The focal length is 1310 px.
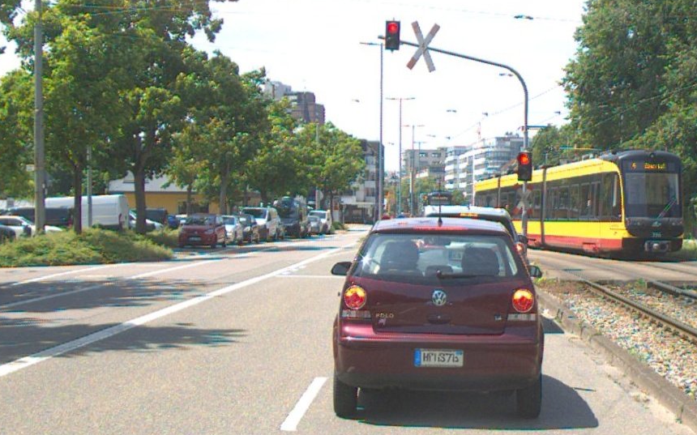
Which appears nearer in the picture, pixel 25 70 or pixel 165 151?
pixel 25 70

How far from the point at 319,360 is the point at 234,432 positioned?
4546 millimetres

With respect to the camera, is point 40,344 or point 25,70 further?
point 25,70

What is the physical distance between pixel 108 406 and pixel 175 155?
160ft

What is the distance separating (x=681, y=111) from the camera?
71867 mm

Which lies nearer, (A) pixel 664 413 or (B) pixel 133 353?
(A) pixel 664 413

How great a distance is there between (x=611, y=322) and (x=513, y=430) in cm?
1012

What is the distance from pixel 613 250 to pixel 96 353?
3137cm

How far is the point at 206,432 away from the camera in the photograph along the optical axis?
30.0ft

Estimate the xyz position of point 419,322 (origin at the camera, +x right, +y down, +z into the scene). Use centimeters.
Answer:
(52, 74, 957)

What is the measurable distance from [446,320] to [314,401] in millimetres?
1688

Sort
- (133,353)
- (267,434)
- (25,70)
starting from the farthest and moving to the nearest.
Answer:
(25,70) → (133,353) → (267,434)

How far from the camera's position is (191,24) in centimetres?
5785

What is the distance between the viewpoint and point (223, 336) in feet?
53.4

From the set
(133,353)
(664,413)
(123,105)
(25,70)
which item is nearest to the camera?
(664,413)

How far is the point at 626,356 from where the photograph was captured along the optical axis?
13.6 m

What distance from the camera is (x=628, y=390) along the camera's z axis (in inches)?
457

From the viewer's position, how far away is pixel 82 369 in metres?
12.6

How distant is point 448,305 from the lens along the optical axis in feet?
31.2

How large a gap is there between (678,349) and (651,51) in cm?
6371

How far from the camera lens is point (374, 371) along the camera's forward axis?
31.4ft

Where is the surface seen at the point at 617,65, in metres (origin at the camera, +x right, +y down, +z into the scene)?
(15.78, -8.52, 75.75)

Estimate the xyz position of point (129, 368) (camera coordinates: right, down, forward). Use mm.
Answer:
(-2093, 1384, 12783)
